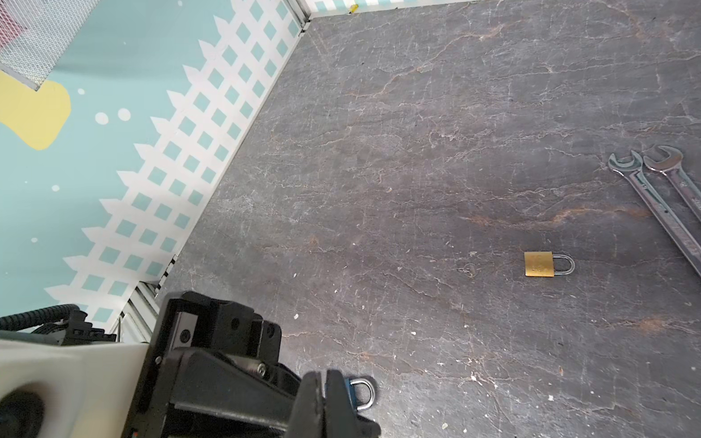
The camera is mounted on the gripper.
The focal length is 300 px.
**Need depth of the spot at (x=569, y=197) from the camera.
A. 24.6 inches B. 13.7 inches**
B

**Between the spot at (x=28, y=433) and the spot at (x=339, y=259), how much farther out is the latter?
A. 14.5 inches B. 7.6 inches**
A

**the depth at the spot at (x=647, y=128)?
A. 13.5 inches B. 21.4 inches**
A

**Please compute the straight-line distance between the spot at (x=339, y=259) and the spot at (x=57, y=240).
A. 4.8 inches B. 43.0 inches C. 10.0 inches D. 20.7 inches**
D

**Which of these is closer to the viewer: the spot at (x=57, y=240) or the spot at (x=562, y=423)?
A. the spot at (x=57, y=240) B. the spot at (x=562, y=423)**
B

